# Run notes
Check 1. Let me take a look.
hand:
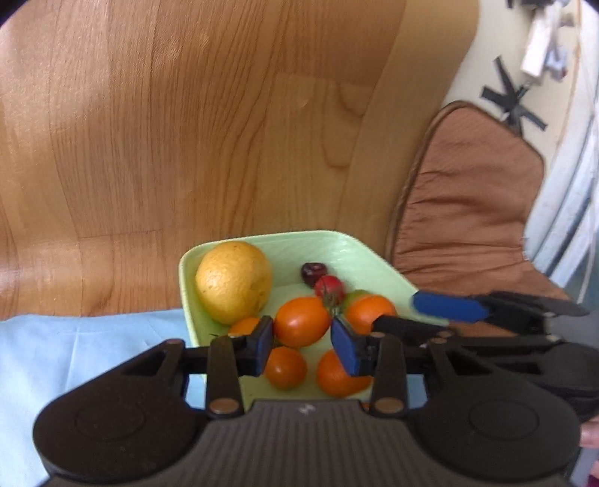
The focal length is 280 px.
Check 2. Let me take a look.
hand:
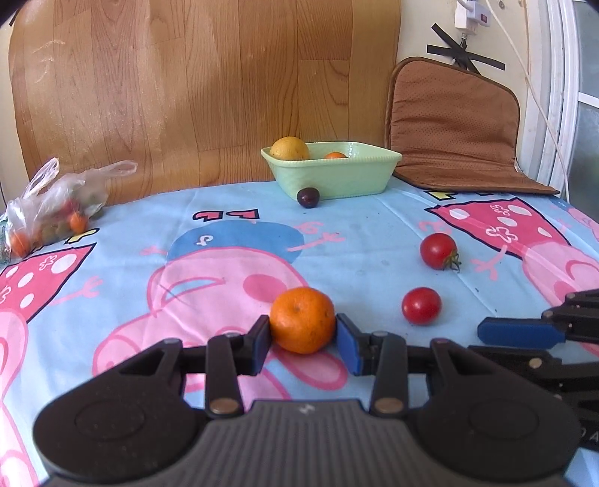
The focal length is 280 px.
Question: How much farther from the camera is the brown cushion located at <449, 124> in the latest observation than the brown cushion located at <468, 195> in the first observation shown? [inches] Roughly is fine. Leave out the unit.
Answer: 6

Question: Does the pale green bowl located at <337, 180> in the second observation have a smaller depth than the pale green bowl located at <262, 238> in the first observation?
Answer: No.

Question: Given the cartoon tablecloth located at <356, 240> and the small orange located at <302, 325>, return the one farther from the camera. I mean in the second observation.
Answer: cartoon tablecloth

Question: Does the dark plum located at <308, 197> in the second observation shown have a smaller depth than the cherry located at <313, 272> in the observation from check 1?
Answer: No.

